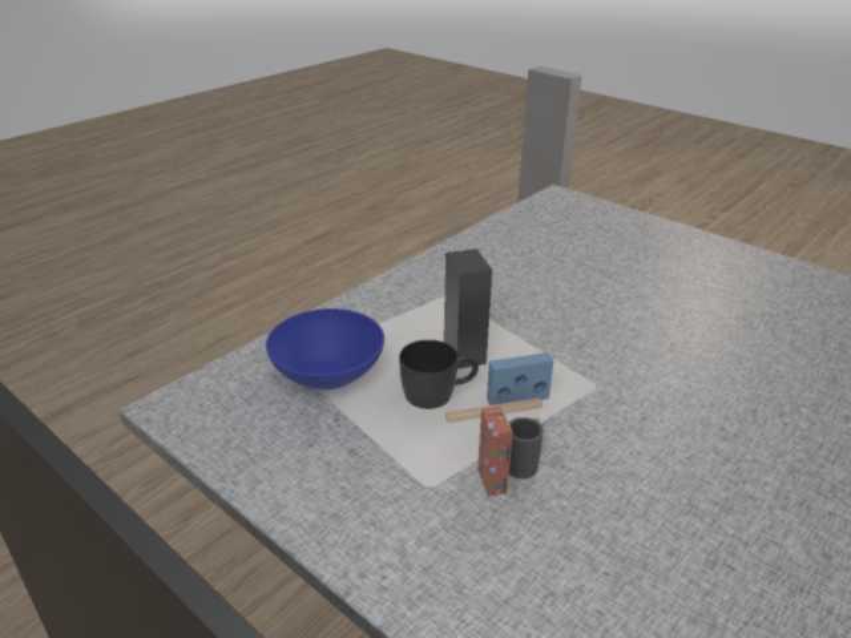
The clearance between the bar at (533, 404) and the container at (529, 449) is 84 mm.
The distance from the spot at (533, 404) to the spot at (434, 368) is 160 mm.
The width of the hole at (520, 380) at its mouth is 20 mm.
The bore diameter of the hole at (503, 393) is 21 mm.
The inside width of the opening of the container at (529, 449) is 38 mm.
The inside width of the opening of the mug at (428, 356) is 81 mm.
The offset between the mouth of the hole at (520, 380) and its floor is 11 mm.
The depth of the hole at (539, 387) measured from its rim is 14 mm.
